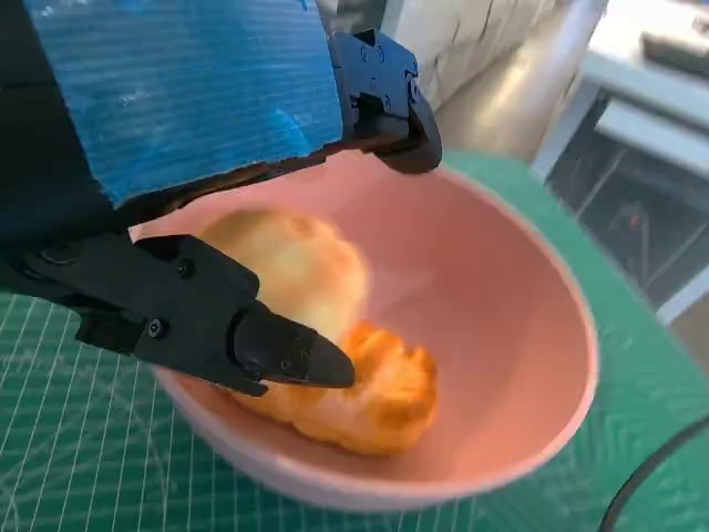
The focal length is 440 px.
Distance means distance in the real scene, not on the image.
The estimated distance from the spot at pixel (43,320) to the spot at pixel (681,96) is 101.3 cm.
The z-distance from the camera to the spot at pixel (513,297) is 22.8 cm.
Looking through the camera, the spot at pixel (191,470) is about 19.4 cm away.
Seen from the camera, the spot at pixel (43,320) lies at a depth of 23.1 cm.
